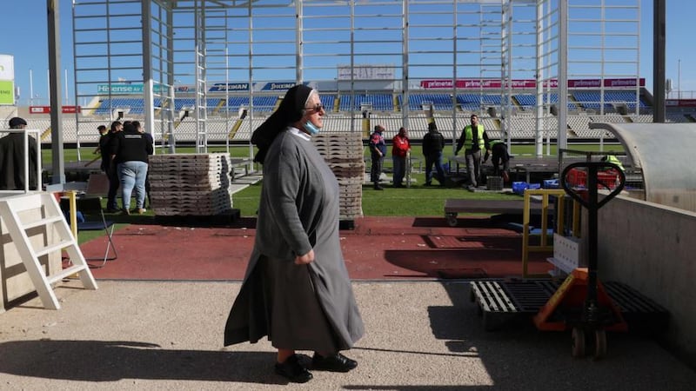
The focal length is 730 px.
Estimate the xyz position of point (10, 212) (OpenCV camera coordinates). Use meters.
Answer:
(-2.97, 0.15, 6.45)

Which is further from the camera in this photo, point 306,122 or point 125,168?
point 125,168

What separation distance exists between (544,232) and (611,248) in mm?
1505

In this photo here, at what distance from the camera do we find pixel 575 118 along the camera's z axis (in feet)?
201

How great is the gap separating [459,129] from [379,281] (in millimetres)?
56639

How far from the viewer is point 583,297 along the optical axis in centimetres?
539

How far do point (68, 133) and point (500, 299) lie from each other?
62.8 m

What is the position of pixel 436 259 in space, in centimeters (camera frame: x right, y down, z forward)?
(112, 81, 930)

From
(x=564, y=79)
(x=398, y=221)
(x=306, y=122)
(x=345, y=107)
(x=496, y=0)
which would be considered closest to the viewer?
(x=306, y=122)

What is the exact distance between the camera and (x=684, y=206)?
6438 mm

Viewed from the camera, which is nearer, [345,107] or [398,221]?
[398,221]

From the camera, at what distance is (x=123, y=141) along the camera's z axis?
45.0ft

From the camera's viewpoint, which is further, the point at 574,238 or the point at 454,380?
the point at 574,238

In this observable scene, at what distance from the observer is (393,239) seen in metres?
11.0

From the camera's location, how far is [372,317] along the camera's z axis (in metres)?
6.29

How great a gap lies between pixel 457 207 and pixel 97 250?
18.6 ft

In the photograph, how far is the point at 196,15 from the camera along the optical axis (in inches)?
731

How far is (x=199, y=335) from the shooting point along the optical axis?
18.9ft

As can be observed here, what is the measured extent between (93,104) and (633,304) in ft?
229

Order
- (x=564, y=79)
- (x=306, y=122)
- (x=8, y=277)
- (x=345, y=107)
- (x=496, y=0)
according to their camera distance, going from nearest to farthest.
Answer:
(x=306, y=122)
(x=8, y=277)
(x=564, y=79)
(x=496, y=0)
(x=345, y=107)

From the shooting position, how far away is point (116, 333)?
584 cm

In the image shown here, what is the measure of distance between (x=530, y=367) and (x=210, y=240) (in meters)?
7.00

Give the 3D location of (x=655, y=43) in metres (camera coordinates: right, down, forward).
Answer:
(4.18, -2.06, 9.95)
